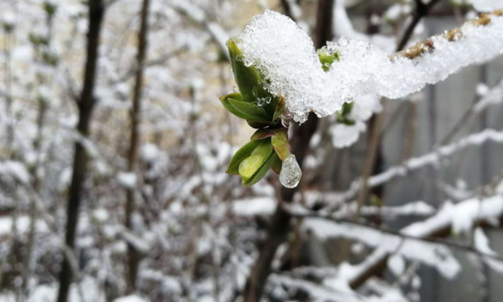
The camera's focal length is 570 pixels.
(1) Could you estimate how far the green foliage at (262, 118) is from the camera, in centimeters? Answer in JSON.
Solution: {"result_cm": 13.4}
